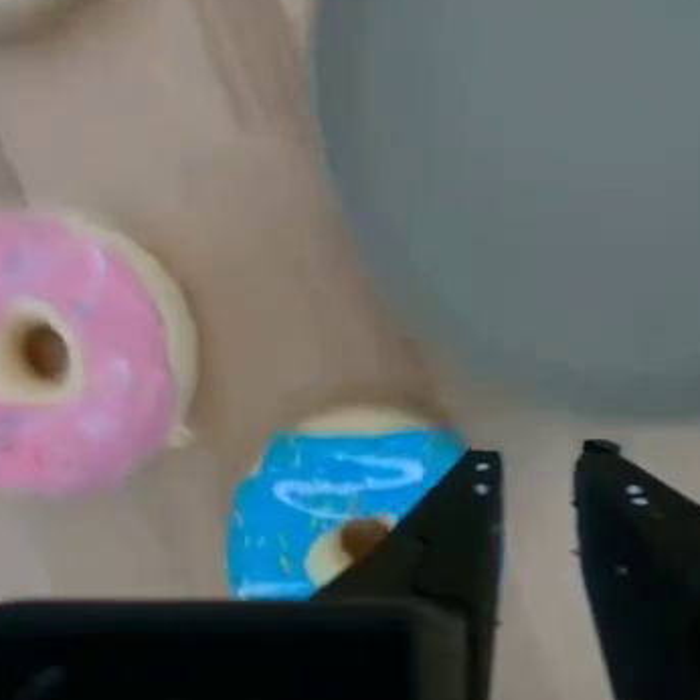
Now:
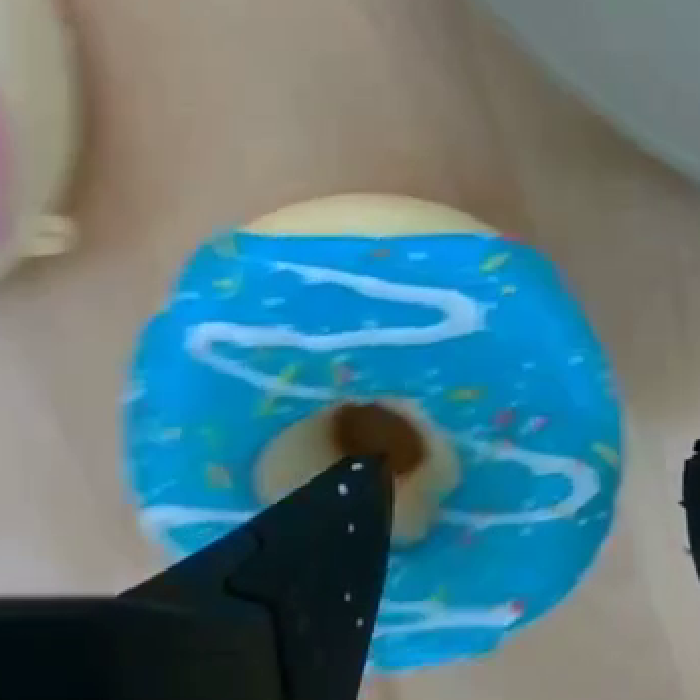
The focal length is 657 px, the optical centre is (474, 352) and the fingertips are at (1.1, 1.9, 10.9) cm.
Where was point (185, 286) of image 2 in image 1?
[269, 464]
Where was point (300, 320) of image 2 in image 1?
[333, 480]
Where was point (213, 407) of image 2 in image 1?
[284, 526]
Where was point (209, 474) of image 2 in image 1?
[282, 562]
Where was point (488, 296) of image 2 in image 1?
[427, 461]
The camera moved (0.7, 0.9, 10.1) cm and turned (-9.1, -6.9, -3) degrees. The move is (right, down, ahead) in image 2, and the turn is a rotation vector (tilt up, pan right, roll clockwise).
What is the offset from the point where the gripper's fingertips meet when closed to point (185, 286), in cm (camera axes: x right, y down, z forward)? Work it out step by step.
In image 1: (269, 464)
Lens distortion: small
With the camera's turn undone = (269, 464) rotated by (9.1, 6.9, 3) degrees = (353, 348)
Parallax in x = 353 - 185 = 168 px
Pixels from centre = 353 - 474 = -121 px
Depth = (focal length * move right - pixels from centre * move ahead) / parallax = (657 * 0.7 - (-121) * 10.1) / 168 = (459.9 - (-1222.1)) / 168 = 1682 / 168 = 10.0 cm
Right of the camera = (x - centre x) * depth / focal length = (185 - 474) * 10.0 / 657 = -4.4 cm
Down from the camera = (y - centre y) * depth / focal length = (286 - 352) * 10.0 / 657 = -1.0 cm
From the fingertips = (right, down, depth) - fingertips = (-4.4, -1.0, 10.0) - (1.1, 1.9, 10.9) = (-5.5, -2.9, -0.9) cm
Would closing now pinch that exact spot? no
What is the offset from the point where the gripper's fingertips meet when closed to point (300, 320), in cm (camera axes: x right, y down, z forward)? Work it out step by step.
In image 1: (333, 480)
Lens distortion: small
With the camera's turn undone = (333, 480) rotated by (9.1, 6.9, 3) degrees = (412, 367)
Parallax in x = 412 - 300 = 112 px
Pixels from centre = 412 - 474 = -62 px
Depth = (focal length * move right - pixels from centre * move ahead) / parallax = (657 * 0.7 - (-62) * 10.1) / 112 = (459.9 - (-626.2)) / 112 = 1086.1 / 112 = 9.7 cm
Right of the camera = (x - centre x) * depth / focal length = (300 - 474) * 9.7 / 657 = -2.6 cm
Down from the camera = (y - centre y) * depth / focal length = (320 - 352) * 9.7 / 657 = -0.5 cm
From the fingertips = (right, down, depth) - fingertips = (-2.6, -0.5, 9.7) - (1.1, 1.9, 10.9) = (-3.7, -2.4, -1.2) cm
Would closing now pinch that exact spot? no
